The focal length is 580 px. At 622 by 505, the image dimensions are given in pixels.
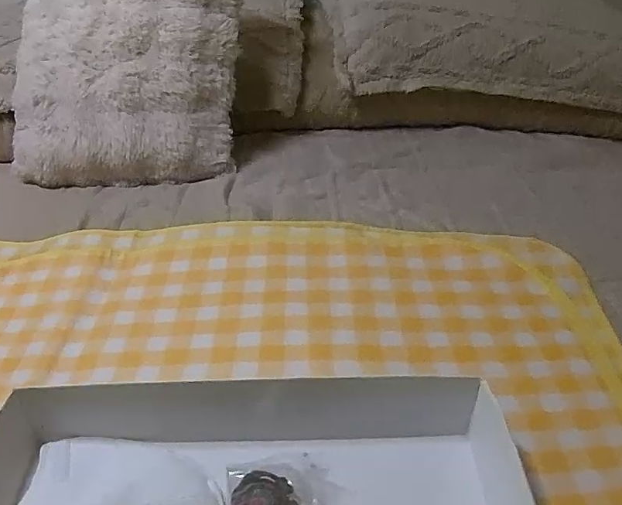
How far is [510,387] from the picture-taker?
419 mm

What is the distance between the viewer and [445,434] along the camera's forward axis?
0.37 m

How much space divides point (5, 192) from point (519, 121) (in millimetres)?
838

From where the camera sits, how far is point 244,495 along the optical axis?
31.8cm

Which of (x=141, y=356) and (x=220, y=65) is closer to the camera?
(x=141, y=356)

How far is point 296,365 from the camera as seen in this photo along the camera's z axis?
1.446ft

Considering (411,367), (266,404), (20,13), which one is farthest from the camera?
(20,13)

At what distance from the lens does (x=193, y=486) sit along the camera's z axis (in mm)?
332

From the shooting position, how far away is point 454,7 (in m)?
0.95

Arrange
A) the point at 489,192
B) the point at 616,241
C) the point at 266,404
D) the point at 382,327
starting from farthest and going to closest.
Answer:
the point at 489,192, the point at 616,241, the point at 382,327, the point at 266,404

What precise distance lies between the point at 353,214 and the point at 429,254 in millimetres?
117

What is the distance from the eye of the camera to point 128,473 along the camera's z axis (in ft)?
1.12

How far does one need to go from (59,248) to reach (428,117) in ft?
2.03

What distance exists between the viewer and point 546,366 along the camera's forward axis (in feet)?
1.44

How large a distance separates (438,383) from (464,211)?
0.37m

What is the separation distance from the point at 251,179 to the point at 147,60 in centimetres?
22.4

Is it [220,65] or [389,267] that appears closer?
[389,267]

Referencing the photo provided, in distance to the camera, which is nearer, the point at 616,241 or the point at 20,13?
the point at 616,241

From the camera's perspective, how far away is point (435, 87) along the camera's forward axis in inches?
35.59

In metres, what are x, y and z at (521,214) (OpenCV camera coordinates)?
(0.256, -0.055, 0.675)

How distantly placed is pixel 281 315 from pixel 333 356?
6.8 cm

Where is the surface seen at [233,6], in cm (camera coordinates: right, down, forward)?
(-10.6, -36.4, 78.3)

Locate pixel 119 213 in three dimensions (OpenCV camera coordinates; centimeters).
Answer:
(-23.7, -5.5, 69.7)
